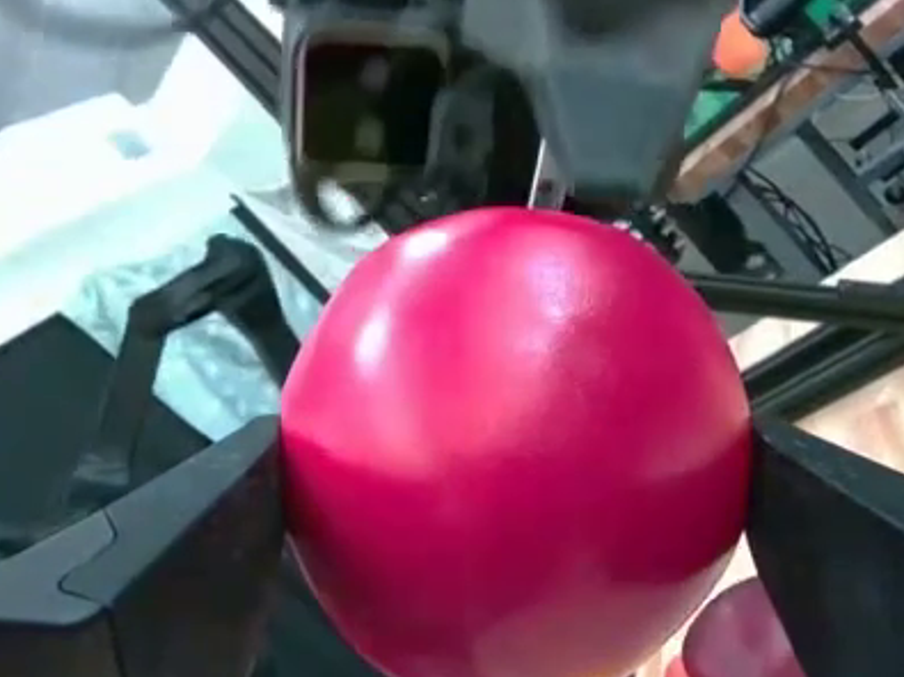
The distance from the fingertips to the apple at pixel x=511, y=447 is 0.025m.
